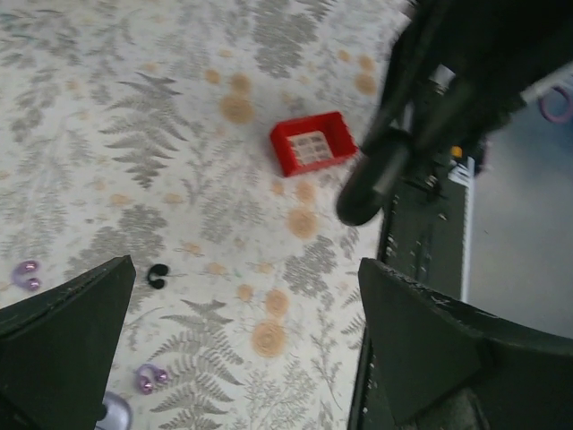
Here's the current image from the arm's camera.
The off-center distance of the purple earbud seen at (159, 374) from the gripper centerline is 88 mm left.
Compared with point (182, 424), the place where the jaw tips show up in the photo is higher.
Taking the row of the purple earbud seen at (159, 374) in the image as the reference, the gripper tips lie above it.
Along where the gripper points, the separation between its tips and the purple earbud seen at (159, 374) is 46 mm.
